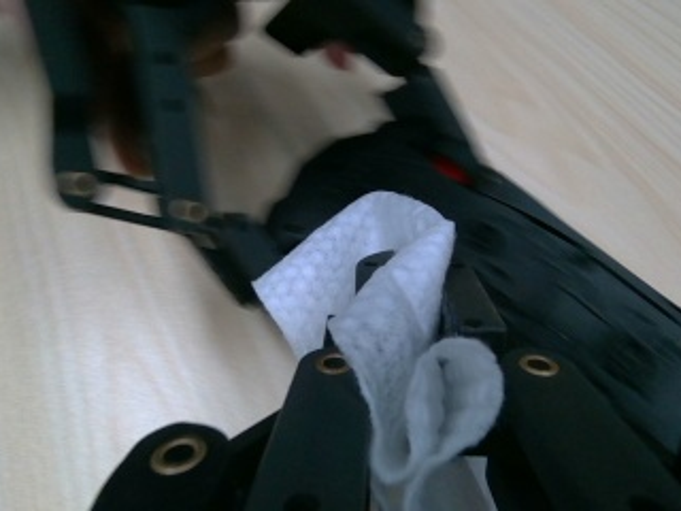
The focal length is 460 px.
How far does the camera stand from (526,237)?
120 millimetres

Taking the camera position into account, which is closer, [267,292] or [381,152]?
[267,292]

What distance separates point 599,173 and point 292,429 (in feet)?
0.57

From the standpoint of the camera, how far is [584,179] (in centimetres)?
17.9

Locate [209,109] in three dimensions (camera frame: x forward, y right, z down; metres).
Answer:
(0.196, -0.054, -0.061)

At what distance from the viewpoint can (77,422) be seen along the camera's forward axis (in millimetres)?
131

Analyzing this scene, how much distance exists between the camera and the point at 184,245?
0.16 m

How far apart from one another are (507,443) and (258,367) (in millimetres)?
93

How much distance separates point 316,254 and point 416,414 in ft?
0.11

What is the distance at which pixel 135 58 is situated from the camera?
0.336 feet

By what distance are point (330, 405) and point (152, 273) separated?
112 millimetres

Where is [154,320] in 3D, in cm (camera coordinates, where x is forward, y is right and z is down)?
(14.7, -5.8, 2.0)

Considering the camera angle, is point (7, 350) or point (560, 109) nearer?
point (7, 350)

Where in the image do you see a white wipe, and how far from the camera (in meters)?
[392,309], 0.078 meters

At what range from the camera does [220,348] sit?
14.3 centimetres

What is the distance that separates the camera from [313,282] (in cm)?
8.5

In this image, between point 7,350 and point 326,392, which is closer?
point 326,392

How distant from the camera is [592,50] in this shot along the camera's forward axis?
222 mm
